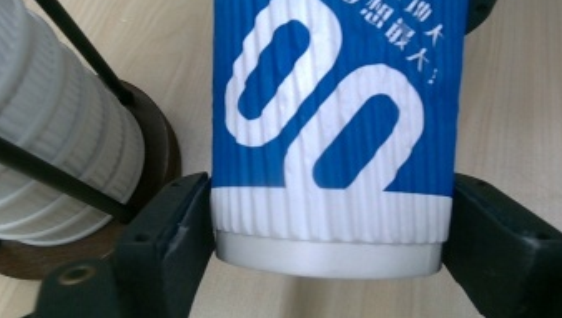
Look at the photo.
Question: How much more distant from the viewpoint is the point at (552, 185) than the point at (30, 222), in metres?
Answer: 0.030 meters

Question: How much more distant from the viewpoint is the point at (152, 37) than the point at (325, 210), in metres?
Answer: 0.156 meters

Question: How much more distant from the viewpoint is the point at (464, 162) than the point at (220, 67), in metres?
Answer: 0.094 meters

Question: Give me the depth of the point at (404, 312). In metres, please.
Answer: 0.148 meters

Question: Distance between the point at (220, 67) and the point at (552, 185) please
In metres, please.
Answer: 0.168 meters

